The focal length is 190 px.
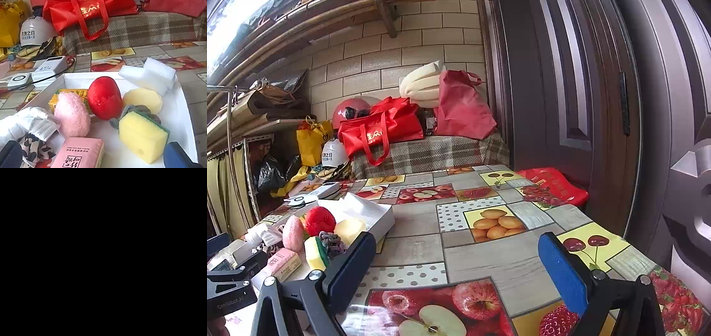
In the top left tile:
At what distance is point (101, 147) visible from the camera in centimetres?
20.9

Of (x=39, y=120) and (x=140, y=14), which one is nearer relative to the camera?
(x=39, y=120)

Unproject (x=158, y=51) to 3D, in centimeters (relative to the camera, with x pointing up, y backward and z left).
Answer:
(11.5, -64.1, -19.3)

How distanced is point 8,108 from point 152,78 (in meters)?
0.31

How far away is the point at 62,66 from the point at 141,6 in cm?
61.7

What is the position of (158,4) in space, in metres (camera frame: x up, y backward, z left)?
(0.369, -0.788, -0.255)

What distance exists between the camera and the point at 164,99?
34.1 centimetres

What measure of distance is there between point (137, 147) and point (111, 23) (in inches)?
26.62

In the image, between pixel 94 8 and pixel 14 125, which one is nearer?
pixel 14 125

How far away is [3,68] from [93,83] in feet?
2.43

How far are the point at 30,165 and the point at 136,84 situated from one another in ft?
0.74

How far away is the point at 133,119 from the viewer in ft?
0.72

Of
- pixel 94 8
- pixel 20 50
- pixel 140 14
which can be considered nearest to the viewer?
pixel 94 8

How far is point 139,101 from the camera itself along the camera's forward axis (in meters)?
0.30

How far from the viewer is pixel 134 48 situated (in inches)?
27.66

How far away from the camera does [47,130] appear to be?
0.703 feet

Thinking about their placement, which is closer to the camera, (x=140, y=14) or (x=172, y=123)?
(x=172, y=123)

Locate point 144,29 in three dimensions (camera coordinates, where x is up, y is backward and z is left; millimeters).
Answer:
(243, -805, -182)

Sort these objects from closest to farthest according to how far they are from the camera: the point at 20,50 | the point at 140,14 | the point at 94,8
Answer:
the point at 94,8
the point at 140,14
the point at 20,50

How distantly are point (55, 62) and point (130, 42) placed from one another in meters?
0.41

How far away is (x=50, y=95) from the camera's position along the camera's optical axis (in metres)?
0.37

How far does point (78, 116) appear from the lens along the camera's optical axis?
23.7cm

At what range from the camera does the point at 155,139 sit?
0.641 feet
